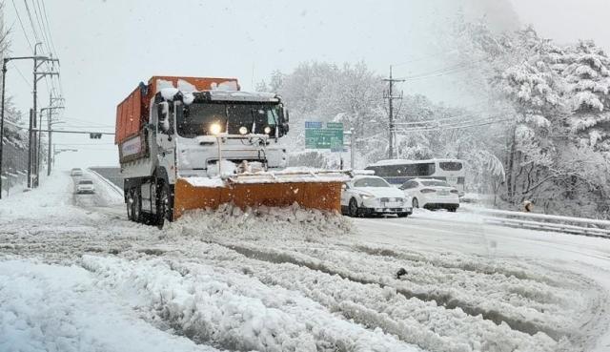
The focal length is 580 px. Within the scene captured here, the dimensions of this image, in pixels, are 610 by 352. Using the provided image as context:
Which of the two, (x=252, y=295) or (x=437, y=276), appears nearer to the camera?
(x=252, y=295)

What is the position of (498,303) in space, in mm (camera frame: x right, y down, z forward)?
(1570, 1039, 4734)

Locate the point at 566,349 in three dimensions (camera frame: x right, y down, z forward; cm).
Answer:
(162, 108, 361)

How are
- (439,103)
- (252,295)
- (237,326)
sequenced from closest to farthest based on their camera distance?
(237,326) → (252,295) → (439,103)

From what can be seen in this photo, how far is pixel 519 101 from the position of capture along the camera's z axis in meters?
9.22

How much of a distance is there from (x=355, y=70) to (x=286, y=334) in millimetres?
48157

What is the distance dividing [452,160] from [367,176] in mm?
11021

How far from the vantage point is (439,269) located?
21.5 feet

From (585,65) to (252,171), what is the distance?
648cm

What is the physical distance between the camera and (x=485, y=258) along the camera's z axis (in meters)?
7.23

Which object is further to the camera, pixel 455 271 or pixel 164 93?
pixel 164 93

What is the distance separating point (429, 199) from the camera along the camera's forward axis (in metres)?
23.5

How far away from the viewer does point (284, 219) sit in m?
10.5

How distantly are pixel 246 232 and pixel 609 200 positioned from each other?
20.7 ft

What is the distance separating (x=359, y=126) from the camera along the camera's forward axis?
166ft

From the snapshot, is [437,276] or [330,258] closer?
[437,276]

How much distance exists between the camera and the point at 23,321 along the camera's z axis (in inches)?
171

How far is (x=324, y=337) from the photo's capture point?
392 centimetres

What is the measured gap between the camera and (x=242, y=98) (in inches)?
461

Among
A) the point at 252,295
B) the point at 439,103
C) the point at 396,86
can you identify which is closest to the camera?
the point at 252,295

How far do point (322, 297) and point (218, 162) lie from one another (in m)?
6.25

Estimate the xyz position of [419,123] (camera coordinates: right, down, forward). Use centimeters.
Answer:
(632, -289, 3203)

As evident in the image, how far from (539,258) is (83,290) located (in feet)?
16.9
